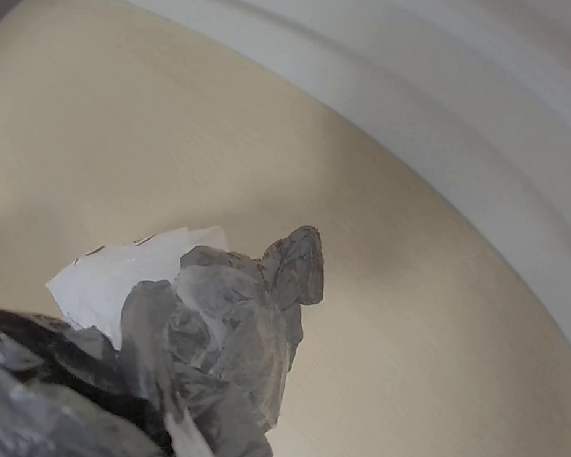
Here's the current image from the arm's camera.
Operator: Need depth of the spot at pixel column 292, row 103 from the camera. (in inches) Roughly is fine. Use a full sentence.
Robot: From where the picture was taken, the spot at pixel column 292, row 103 is about 12 in away.
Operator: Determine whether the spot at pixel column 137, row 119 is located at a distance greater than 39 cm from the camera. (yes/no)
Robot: No
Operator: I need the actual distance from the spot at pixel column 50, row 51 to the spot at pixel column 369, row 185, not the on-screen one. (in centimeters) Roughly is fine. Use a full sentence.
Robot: The 3D distance between the spot at pixel column 50, row 51 and the spot at pixel column 369, row 185 comes to 49 cm.
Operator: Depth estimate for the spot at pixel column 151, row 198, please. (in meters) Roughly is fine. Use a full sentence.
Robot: From where the picture was taken, the spot at pixel column 151, row 198 is about 0.27 m away.
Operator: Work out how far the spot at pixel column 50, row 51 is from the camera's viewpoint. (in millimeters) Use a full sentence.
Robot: The spot at pixel column 50, row 51 appears at a camera distance of 370 mm.
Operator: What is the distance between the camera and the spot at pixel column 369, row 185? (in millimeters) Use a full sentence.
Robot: From the viewpoint of this photo, the spot at pixel column 369, row 185 is 264 mm away.
